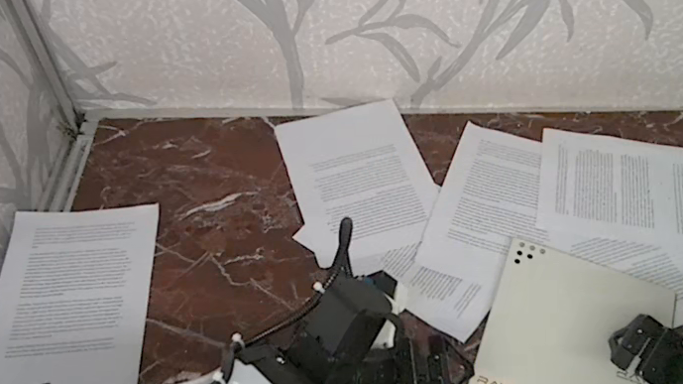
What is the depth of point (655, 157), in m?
1.195
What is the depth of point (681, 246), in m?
1.085
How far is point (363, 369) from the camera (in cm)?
73.5
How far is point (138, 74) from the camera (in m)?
1.212
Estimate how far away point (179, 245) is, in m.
1.077
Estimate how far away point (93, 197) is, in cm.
113.7
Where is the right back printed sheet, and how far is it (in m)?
(681, 197), 1.138 m
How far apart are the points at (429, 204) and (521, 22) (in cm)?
32.5
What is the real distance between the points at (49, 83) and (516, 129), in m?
0.756
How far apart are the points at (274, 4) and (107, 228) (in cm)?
42.1
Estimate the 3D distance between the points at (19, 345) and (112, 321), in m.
0.122
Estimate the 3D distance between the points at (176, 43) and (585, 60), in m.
0.664
